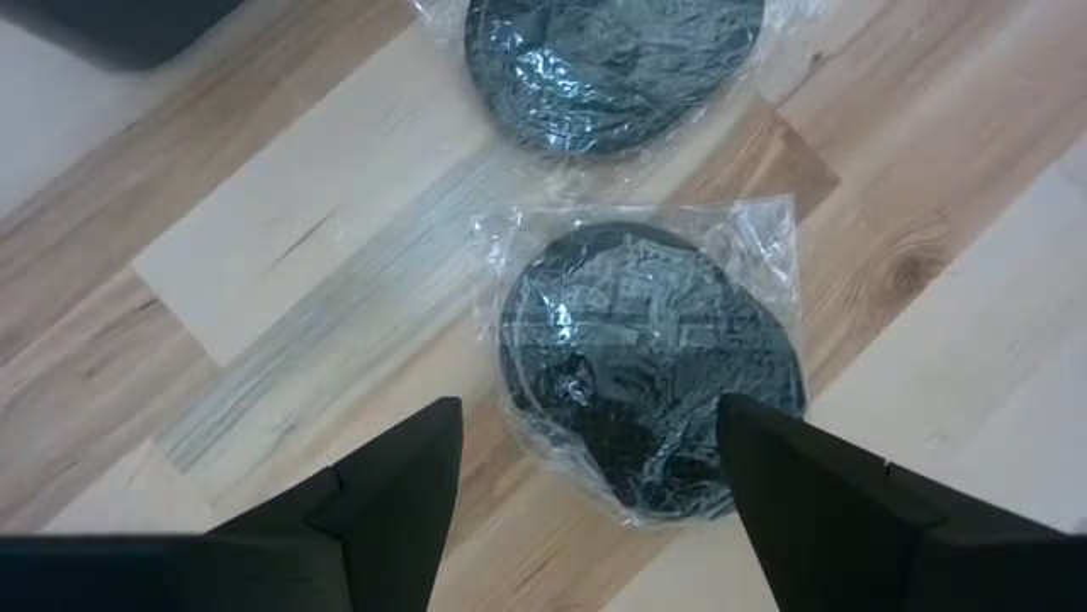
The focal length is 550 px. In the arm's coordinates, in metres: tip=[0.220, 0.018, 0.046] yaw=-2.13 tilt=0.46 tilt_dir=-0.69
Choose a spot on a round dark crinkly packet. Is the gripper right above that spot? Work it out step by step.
Round dark crinkly packet: at (644, 364)
Where the gripper would land: (570, 394)
Error right in the picture: about 0.023 m
Error up in the picture: about 0.008 m
Picture right, in the arm's axes = (cos(yaw), sin(yaw)) = (cos(-2.13), sin(-2.13)) = (-0.531, -0.848)
Picture up, in the arm's axes = (-sin(yaw), cos(yaw)) = (0.848, -0.531)
Move = error right * picture right + error up * picture up = 0.023 * (-0.531, -0.848) + 0.008 * (0.848, -0.531) = (-0.005, -0.024) m
Target = tip + move = (0.220, 0.018) + (-0.005, -0.024) = (0.215, -0.006) m
Length of the move = sqrt((-0.005)^2 + (-0.024)^2) = 0.025 m
Lined up (within 0.02 m)? 0.025 >= 0.02, so no
